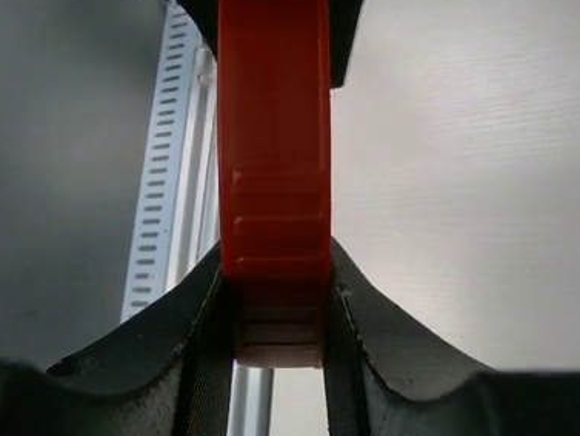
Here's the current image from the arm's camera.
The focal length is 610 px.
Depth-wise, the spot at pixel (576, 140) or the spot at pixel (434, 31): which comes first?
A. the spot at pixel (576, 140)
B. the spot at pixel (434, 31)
A
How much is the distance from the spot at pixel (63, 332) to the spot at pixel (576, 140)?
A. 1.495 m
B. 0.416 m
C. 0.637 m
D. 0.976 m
B
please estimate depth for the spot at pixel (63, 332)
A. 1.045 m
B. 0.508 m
B
